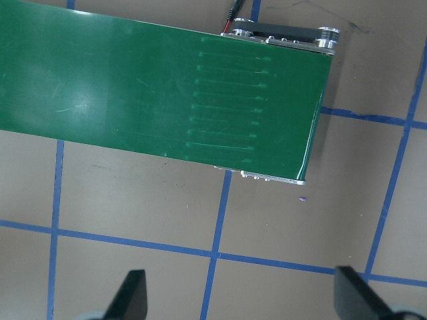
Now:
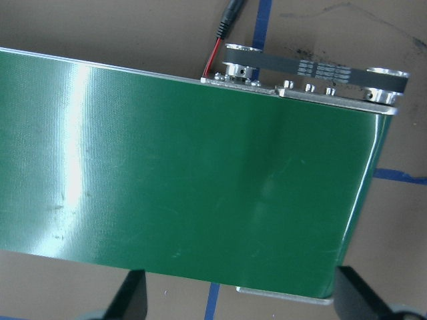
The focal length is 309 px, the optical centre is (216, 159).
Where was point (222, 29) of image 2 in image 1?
[231, 14]
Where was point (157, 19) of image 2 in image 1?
[190, 9]
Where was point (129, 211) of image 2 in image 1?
[174, 117]
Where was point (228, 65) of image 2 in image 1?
[235, 30]
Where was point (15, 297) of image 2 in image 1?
[73, 212]
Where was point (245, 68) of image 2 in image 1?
[245, 32]
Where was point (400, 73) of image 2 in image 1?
[335, 30]
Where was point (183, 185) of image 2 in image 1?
[208, 99]
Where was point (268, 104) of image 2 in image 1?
[260, 48]
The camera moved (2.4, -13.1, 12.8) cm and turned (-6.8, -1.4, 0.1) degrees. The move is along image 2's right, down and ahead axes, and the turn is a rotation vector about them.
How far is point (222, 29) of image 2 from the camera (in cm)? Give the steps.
Match in image 1: (231, 14)
Lens distortion: small
With the camera's turn undone = (231, 14) rotated by (6.8, 1.4, -0.1) degrees = (240, -34)
Shift in y = -34 - 29 = -63 px
Pixels from centre = -34 - 159 = -193 px
Depth = (focal length * move down - pixels from centre * move ahead) / shift = (309 * (-13.1) - (-193) * 12.8) / (-63) = (-4047.9 - (-2470.4)) / (-63) = -1577.5 / (-63) = 25.0 cm
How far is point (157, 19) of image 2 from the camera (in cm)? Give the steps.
Match in image 1: (190, 9)
Lens distortion: small
With the camera's turn undone = (190, 9) rotated by (6.8, 1.4, -0.1) degrees = (196, -39)
Shift in y = -39 - 19 = -58 px
Pixels from centre = -39 - 159 = -198 px
Depth = (focal length * move down - pixels from centre * move ahead) / shift = (309 * (-13.1) - (-198) * 12.8) / (-58) = (-4047.9 - (-2534.4)) / (-58) = -1513.5 / (-58) = 26.1 cm
